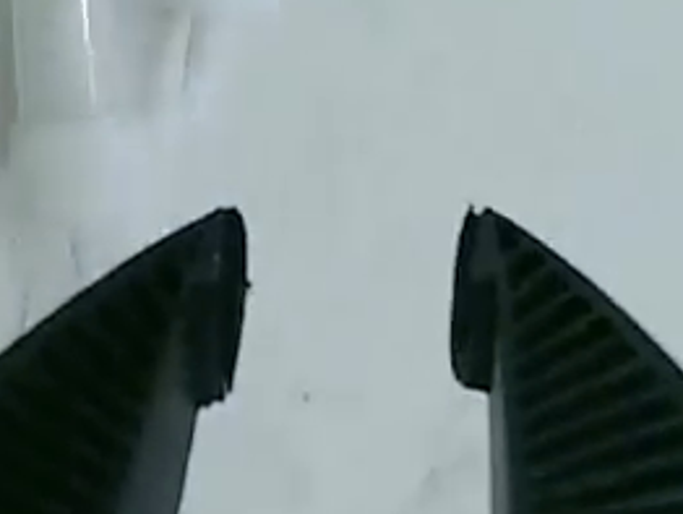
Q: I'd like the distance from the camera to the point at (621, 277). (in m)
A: 0.239
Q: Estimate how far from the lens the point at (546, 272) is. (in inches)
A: 4.9
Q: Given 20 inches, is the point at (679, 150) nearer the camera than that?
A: yes
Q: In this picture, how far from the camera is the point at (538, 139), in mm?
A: 225
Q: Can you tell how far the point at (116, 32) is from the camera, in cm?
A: 20.2
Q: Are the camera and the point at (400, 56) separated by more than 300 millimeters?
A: no
